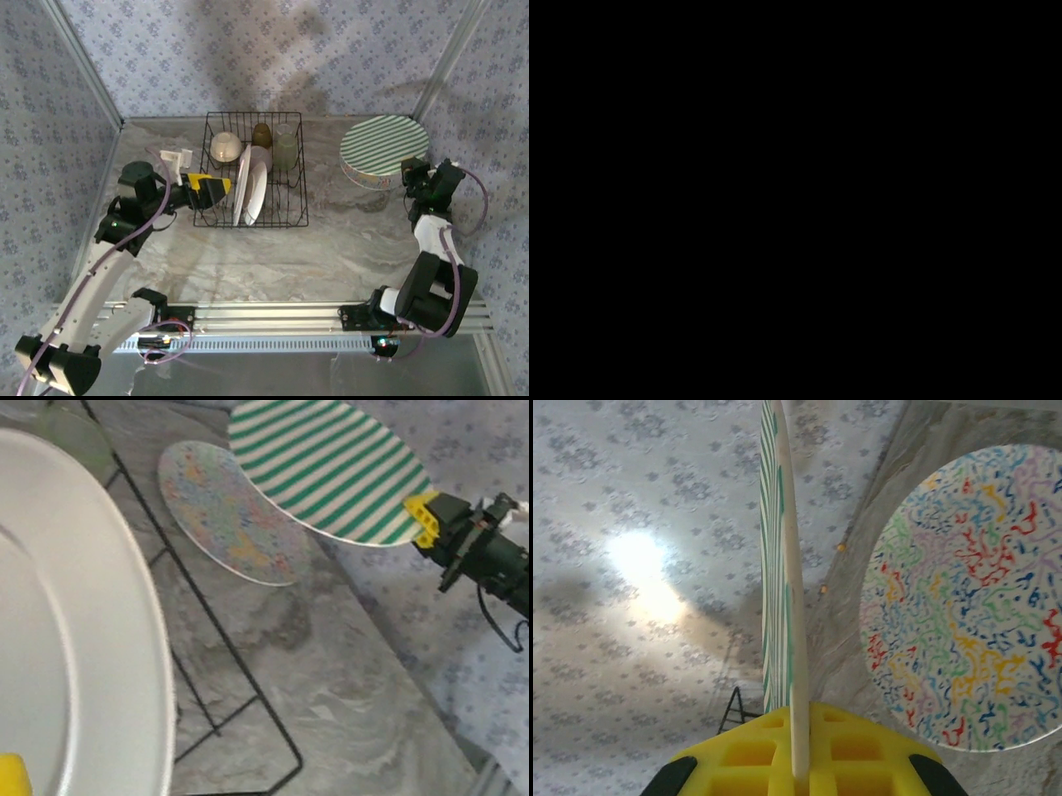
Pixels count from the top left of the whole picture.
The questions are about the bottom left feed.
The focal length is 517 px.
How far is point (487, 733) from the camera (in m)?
0.808
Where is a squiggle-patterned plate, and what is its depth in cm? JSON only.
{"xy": [224, 517], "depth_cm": 69.7}
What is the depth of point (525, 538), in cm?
72.9
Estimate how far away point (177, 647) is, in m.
0.519
